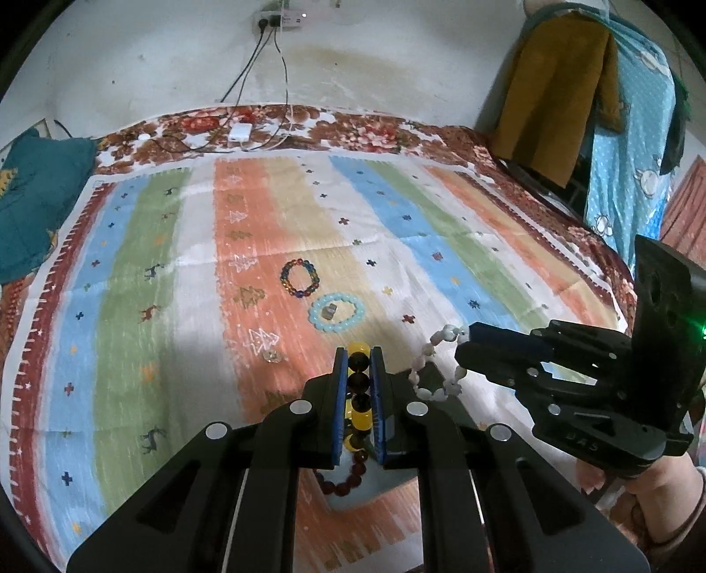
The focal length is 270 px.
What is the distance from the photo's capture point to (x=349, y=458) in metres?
0.223

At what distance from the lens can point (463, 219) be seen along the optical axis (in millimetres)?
634

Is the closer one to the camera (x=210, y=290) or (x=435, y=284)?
(x=210, y=290)

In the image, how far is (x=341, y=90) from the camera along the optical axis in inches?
34.30

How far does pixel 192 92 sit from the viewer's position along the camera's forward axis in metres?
0.641

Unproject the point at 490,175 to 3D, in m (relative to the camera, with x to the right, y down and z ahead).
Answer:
(0.574, -0.503, 1.004)

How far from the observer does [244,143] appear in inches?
26.83

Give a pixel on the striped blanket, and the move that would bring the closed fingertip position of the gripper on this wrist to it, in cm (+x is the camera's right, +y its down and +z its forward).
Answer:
[155,309], offset (-26.1, -1.2, 14.7)

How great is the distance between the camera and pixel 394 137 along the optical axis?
36.78 inches

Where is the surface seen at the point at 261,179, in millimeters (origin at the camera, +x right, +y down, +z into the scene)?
(-218, -253, 552)

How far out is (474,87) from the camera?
100.3 centimetres

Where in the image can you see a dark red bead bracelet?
[351,480]

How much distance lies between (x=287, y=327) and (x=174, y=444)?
19.0 centimetres

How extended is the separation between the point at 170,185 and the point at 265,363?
0.497 meters

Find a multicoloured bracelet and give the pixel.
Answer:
[300, 277]

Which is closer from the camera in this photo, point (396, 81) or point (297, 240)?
point (297, 240)

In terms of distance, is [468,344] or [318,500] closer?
[468,344]

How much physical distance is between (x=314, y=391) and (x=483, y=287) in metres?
0.444

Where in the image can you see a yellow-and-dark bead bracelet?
[358, 388]

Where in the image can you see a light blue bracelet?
(338,312)

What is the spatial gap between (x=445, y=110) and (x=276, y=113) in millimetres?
820

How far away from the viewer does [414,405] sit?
0.255 ft

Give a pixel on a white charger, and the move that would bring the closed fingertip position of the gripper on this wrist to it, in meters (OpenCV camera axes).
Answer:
(241,131), offset (-0.384, -0.560, 0.589)
